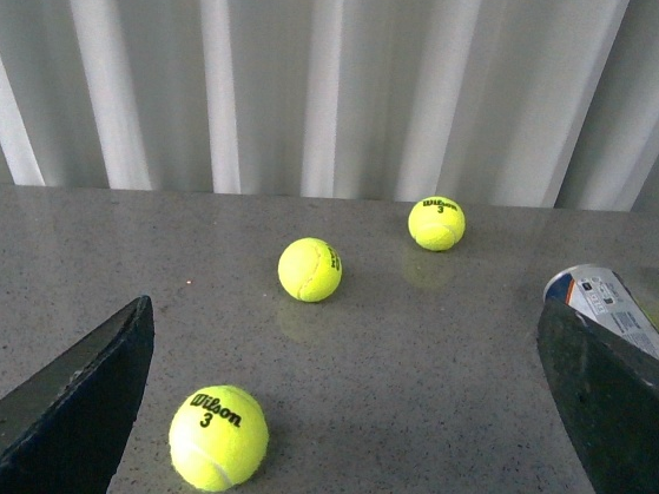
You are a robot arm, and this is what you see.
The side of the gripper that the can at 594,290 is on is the right.
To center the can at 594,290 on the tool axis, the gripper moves 0.24 m right and 0.18 m down.
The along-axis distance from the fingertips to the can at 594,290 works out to 0.23 m.
